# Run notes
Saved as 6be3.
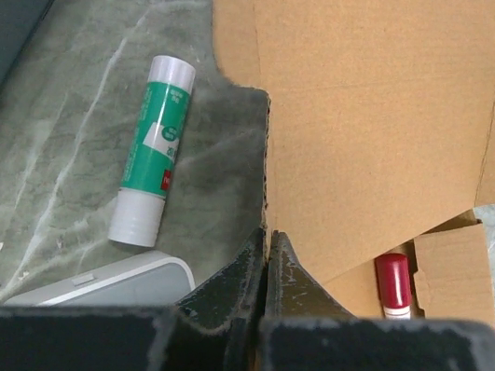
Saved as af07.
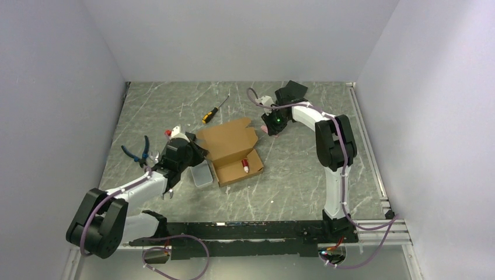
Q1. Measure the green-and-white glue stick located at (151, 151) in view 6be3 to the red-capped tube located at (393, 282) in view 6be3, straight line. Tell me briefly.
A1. ~18.3 cm

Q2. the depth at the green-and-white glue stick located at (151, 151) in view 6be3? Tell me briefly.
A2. I'd estimate 17.3 cm.

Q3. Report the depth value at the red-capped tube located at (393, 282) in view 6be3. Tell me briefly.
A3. Its depth is about 26.3 cm.

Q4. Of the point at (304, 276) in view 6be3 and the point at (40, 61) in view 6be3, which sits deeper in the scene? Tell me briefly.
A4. the point at (40, 61) in view 6be3

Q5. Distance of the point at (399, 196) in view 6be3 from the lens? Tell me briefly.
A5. Estimated at 20.1 cm.

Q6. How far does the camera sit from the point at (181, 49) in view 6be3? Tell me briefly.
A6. Depth: 20.0 cm.

